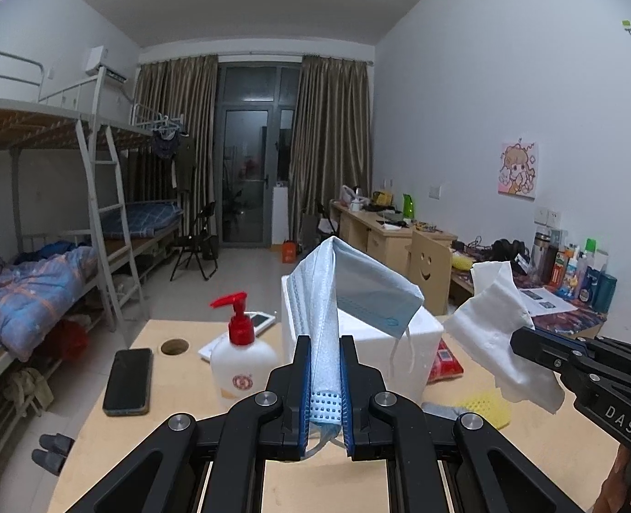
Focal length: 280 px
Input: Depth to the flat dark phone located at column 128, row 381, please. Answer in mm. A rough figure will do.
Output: 344 millimetres
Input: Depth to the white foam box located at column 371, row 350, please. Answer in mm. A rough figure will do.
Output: 276 millimetres
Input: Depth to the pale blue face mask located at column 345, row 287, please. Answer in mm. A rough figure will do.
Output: 156 millimetres
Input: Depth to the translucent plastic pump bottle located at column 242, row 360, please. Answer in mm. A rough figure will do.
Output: 267 millimetres
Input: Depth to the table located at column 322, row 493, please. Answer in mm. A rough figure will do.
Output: 228 millimetres
